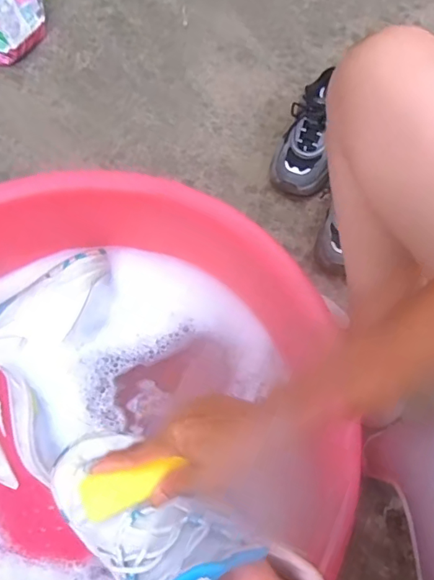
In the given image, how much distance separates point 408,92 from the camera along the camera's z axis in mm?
366

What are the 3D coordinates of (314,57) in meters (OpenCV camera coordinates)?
(0.225, -0.530, 1.143)

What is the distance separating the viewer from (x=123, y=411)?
682mm

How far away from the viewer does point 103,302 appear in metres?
0.739

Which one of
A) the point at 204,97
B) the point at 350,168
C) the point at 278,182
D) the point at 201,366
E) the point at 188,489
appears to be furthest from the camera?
the point at 204,97

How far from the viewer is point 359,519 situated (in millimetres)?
636

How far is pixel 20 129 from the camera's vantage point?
3.472 ft

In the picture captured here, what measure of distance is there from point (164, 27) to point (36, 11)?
0.924 feet

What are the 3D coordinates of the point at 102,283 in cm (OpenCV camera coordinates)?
(-16.5, -0.8, 74.2)

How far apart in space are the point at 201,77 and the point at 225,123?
14.9 centimetres

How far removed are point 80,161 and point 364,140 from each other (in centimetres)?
70.7

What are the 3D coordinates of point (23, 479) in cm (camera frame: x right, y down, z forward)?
(-23.7, 23.4, 62.6)

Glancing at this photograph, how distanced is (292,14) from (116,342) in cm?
93.0

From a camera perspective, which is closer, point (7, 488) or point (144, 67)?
point (7, 488)

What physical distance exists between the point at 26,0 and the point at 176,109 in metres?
0.404

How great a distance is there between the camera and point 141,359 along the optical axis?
71.9cm

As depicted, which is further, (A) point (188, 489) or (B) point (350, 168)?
(B) point (350, 168)

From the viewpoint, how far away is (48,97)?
1124mm

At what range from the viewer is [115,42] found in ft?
3.912

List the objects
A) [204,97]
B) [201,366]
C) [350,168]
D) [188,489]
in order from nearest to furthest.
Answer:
[188,489]
[350,168]
[201,366]
[204,97]

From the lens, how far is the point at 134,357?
28.42 inches

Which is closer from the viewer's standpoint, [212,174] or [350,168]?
[350,168]

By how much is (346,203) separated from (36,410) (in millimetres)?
486
